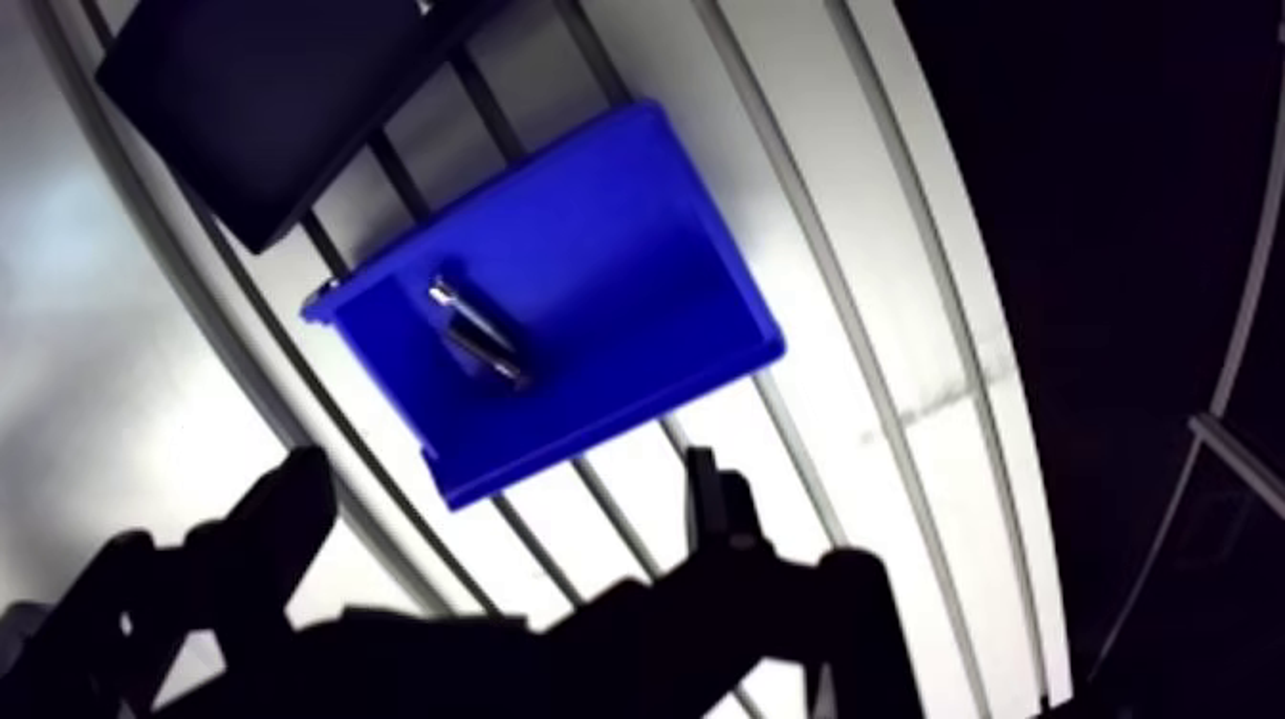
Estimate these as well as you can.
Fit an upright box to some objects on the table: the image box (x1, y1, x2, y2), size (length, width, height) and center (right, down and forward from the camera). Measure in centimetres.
blue plastic bin: [304, 103, 784, 509]; [16.1, 10.5, 7.3]; [-4.4, -2.1, 28.6] cm

